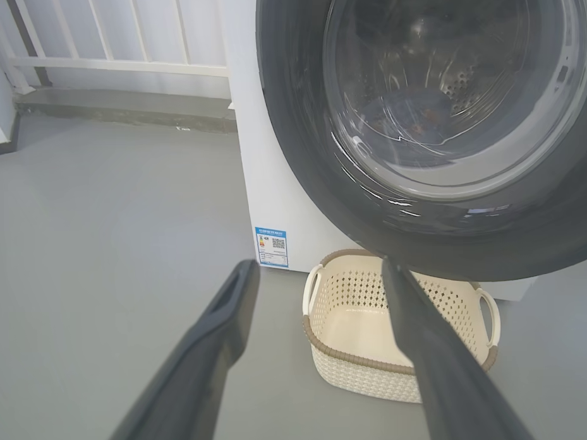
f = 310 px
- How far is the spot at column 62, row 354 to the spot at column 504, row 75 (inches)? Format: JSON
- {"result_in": 32.7}
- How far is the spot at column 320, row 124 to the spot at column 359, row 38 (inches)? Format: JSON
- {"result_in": 5.0}
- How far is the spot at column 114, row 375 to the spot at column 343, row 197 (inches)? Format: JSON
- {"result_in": 18.8}
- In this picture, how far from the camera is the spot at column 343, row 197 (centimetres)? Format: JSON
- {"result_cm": 47.2}
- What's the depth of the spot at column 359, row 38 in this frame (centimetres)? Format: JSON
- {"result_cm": 40.0}
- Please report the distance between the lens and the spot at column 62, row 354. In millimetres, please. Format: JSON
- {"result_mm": 572}
